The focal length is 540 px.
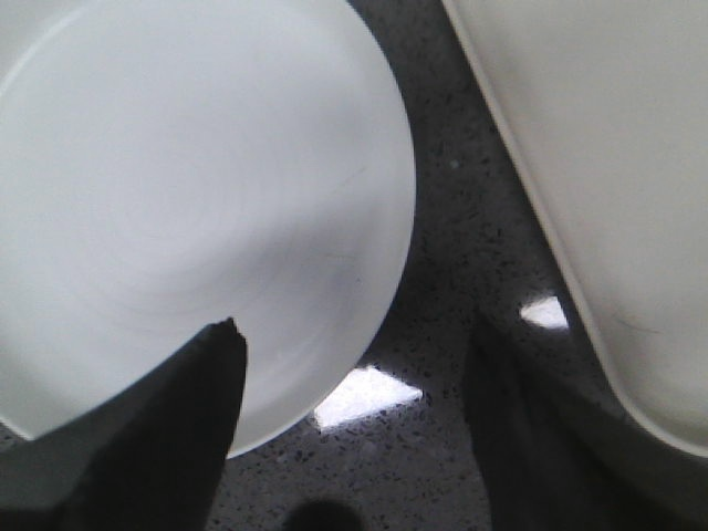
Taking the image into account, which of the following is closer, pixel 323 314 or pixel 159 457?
pixel 159 457

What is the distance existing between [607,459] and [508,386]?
27mm

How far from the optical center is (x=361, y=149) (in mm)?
187

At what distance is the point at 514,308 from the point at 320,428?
0.253ft

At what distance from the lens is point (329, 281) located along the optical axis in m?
0.19

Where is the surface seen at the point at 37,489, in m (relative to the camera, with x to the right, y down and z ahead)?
(-0.036, 0.028, 0.062)

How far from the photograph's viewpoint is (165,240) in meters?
0.20

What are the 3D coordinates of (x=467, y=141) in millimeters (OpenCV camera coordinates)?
(37, -33, 181)

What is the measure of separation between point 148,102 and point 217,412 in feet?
0.45

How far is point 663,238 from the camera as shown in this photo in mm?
169

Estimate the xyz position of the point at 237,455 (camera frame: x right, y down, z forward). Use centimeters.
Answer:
(-3.8, 7.0, 17.8)

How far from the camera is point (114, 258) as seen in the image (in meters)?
0.20

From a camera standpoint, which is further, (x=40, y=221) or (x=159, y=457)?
(x=40, y=221)

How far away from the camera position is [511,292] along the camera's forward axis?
0.18 meters

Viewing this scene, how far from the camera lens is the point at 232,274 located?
193 mm

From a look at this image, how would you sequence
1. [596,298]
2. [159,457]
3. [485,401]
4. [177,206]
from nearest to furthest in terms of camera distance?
[159,457]
[485,401]
[596,298]
[177,206]

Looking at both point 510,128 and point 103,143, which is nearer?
point 510,128

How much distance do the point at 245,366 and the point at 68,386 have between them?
11.3 cm

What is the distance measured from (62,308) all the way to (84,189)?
0.147 feet

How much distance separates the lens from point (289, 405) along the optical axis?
0.597 feet

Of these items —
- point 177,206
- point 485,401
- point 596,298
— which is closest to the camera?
point 485,401

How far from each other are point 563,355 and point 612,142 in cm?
6.9

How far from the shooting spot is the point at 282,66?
0.19 metres
